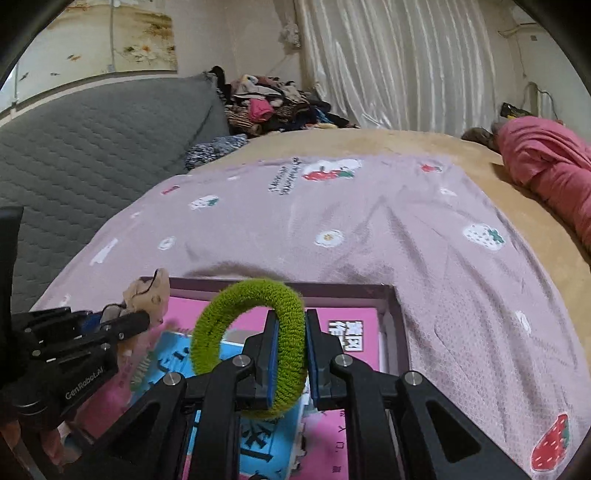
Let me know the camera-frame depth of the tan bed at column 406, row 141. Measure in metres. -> Roughly 0.772 metres
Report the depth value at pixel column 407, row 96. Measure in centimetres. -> Roughly 158.5 centimetres
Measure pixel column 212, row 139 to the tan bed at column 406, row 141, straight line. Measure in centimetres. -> Roughly 103.6 centimetres
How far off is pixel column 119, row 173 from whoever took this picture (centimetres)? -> Roughly 60.7 centimetres
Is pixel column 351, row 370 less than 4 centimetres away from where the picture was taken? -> No
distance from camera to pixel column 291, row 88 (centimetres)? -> Roughly 148.2 centimetres
